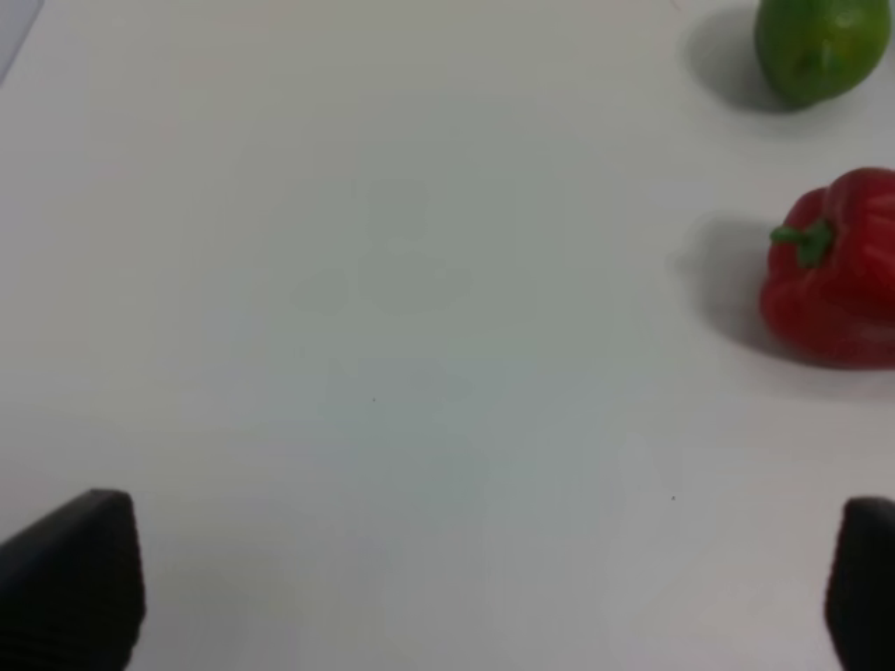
In the wrist camera view, aligning the jaws with the lime at x=822, y=42 takes a move of eighteen centimetres right and five centimetres up.
For the fingertips to be even with the lime at x=822, y=42, the arm must advance thirty-four centimetres.
